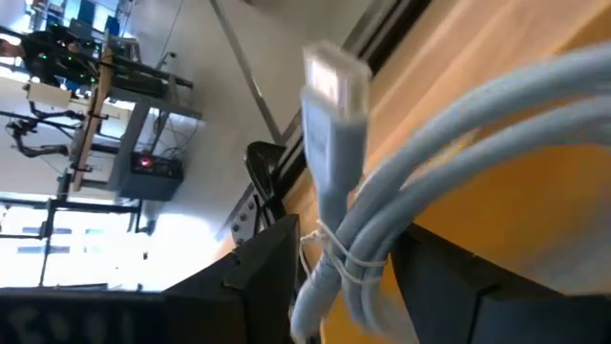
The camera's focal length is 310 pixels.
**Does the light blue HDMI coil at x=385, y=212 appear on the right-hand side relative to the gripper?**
Yes.

